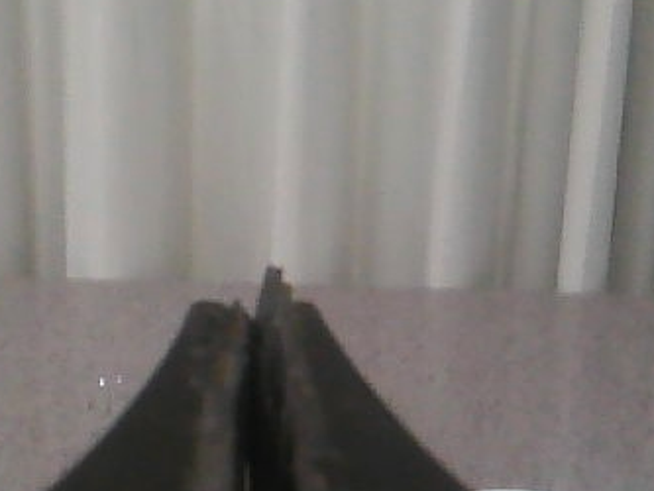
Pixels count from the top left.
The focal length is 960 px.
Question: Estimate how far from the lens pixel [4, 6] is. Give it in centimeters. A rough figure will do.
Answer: 76

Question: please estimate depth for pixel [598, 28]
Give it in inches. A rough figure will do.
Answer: 30

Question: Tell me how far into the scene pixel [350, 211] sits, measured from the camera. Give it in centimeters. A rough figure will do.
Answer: 82

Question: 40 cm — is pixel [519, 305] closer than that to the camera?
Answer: no

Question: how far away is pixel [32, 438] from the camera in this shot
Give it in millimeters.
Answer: 579

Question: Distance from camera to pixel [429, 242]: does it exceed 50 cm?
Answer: yes

